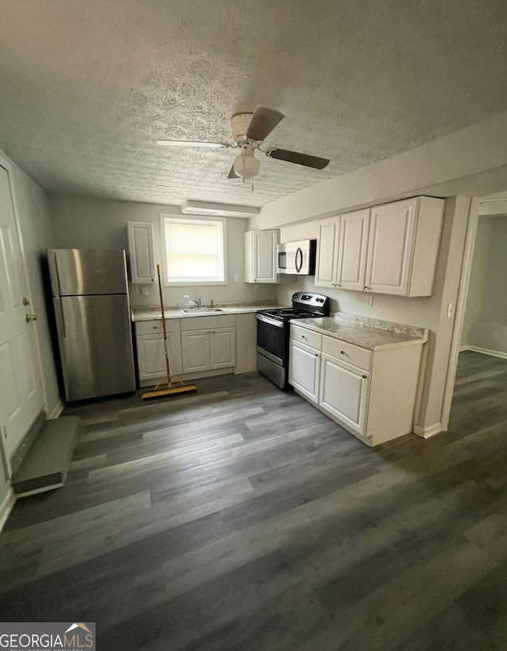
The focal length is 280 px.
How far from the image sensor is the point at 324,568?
145cm

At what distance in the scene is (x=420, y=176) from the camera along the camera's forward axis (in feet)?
6.79

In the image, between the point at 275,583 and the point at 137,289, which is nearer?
the point at 275,583

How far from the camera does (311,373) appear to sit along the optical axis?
10.0ft

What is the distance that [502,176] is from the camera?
1781mm

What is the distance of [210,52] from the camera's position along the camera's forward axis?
1.18 meters

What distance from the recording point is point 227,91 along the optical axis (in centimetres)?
146

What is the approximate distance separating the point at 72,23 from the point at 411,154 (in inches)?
86.0

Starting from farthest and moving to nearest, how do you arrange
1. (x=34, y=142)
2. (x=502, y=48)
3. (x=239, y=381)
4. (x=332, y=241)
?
1. (x=239, y=381)
2. (x=332, y=241)
3. (x=34, y=142)
4. (x=502, y=48)

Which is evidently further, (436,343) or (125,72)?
(436,343)

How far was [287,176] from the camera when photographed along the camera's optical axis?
283 cm

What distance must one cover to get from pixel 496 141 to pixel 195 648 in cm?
297

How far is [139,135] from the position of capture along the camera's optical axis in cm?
193

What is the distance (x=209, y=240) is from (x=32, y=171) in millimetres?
2297

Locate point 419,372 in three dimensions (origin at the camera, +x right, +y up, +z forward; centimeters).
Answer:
(152, -43, 253)

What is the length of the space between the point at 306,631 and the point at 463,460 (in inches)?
73.0

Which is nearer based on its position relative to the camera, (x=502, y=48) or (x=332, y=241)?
(x=502, y=48)

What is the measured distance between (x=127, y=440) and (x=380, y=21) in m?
3.13

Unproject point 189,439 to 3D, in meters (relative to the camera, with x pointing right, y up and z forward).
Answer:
(-0.59, -1.06, 2.57)

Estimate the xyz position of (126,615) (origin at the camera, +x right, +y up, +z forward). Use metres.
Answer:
(-0.57, -1.32, 1.25)

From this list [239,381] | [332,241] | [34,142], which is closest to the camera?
[34,142]

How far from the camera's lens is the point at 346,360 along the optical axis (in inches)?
100

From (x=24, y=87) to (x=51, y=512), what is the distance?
247 centimetres
